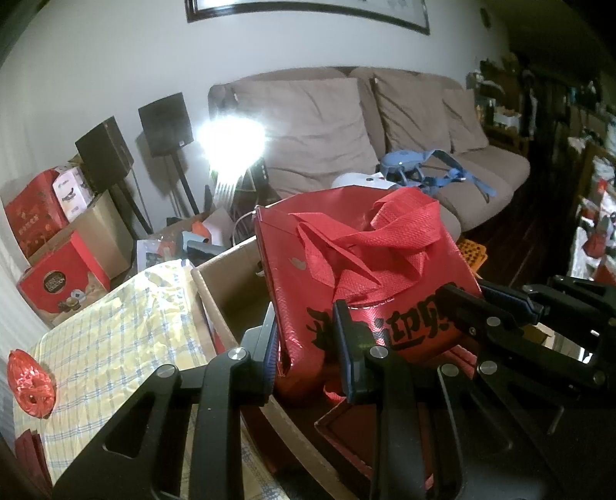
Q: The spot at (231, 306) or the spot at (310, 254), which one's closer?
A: The spot at (310, 254)
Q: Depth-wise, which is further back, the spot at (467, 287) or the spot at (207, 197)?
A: The spot at (207, 197)
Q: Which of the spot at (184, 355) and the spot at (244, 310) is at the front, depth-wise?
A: The spot at (184, 355)
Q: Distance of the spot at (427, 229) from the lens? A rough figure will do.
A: 14 cm
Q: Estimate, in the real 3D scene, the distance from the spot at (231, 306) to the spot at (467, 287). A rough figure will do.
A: 32 cm
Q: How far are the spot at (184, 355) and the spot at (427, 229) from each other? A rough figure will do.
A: 27 cm
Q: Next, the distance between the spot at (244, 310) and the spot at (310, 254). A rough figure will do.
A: 24 cm
